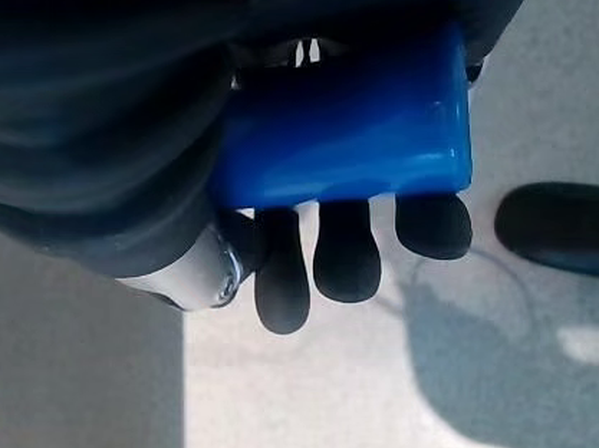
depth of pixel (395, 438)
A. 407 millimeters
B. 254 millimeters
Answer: A
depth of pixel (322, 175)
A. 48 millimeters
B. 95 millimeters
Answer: B
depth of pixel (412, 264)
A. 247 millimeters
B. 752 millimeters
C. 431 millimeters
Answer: C
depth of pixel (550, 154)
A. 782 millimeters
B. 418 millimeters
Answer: B
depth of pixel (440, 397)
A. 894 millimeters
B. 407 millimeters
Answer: B
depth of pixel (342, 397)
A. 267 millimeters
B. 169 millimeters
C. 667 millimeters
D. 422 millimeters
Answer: D
